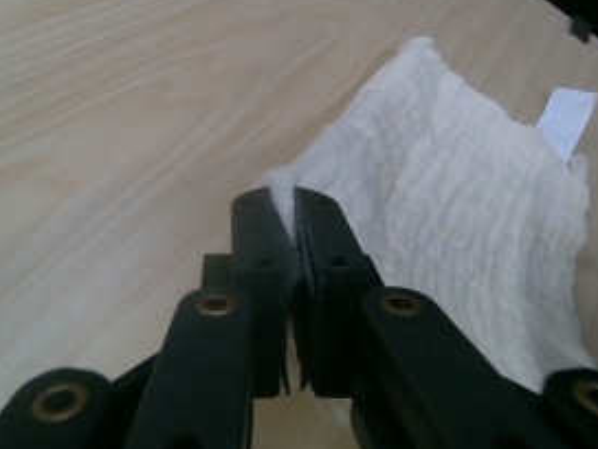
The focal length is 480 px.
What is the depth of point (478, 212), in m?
0.244
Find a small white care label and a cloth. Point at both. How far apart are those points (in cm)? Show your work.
Small white care label: at (570, 104), depth ≈ 36.4 cm
Cloth: at (456, 192), depth ≈ 24.8 cm
Offset across the image ≈ 15.8 cm
Depth offset = 36.4 - 24.8 = 11.6 cm
Distance = √(offset across the image² + depth offset²) = √(15.8² + 11.6²) = 19.6 cm
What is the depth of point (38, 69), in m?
0.206
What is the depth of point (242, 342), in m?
0.063
